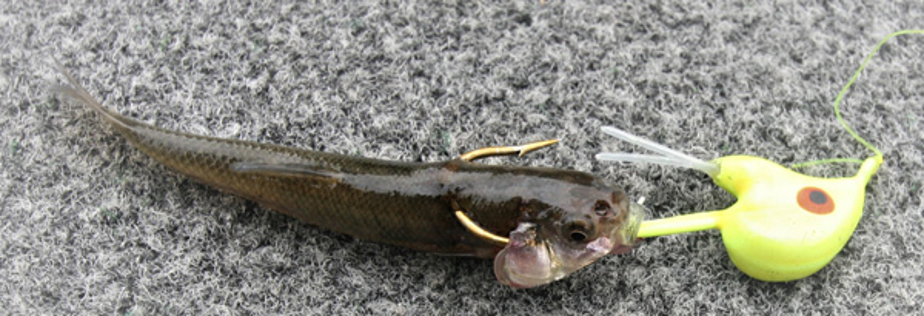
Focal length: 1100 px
Prompt: Give me the range from the camera to the point at x=191, y=77.
1. 34 centimetres 2. 72 centimetres 3. 154 centimetres 4. 16 centimetres
Response: 4

Prompt: distance camera the fish @ x=405, y=199
1. 27 centimetres 2. 3 centimetres 3. 7 centimetres 4. 13 centimetres
Response: 4

Prompt: Next: the point at x=11, y=80 or the fishing lure @ x=769, y=202, which is closer to the camera?
1. the point at x=11, y=80 2. the fishing lure @ x=769, y=202
Response: 2

Prompt: Let me know the depth of the point at x=918, y=208.
1. 23 centimetres 2. 6 centimetres 3. 15 centimetres 4. 9 centimetres
Response: 3

